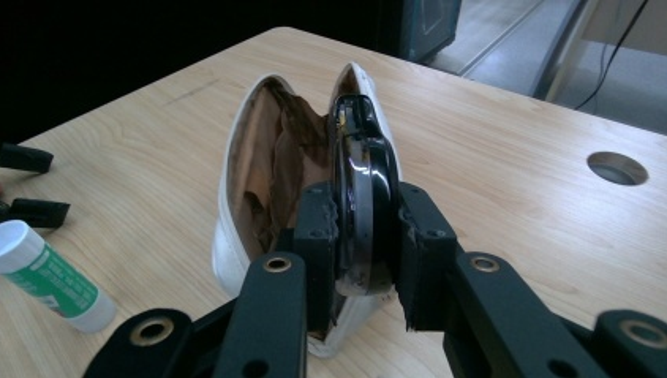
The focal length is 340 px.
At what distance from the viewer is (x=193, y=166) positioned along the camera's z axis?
359 millimetres

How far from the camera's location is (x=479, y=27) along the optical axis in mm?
2145

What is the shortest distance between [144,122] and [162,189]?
5.29 inches

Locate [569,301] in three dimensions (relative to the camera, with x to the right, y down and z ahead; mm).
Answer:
(166, 79, 240)

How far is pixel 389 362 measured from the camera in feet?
0.713

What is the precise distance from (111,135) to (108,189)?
0.100 m

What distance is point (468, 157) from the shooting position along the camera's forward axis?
13.79 inches

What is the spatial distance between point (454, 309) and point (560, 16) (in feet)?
9.256

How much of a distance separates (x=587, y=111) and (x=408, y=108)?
1.456m

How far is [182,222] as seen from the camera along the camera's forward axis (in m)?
0.307

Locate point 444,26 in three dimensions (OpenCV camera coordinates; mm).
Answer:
(566, -829, 1742)

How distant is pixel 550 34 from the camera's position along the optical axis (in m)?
2.044

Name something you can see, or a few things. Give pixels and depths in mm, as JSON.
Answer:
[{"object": "green-and-white glue stick", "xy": [48, 277], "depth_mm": 196}, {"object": "pencil case", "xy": [260, 174], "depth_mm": 215}]

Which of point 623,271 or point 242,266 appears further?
point 623,271

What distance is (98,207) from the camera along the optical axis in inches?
12.81

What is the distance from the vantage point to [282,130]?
0.298m

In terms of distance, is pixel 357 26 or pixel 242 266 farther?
pixel 357 26

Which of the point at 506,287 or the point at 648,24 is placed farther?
the point at 648,24
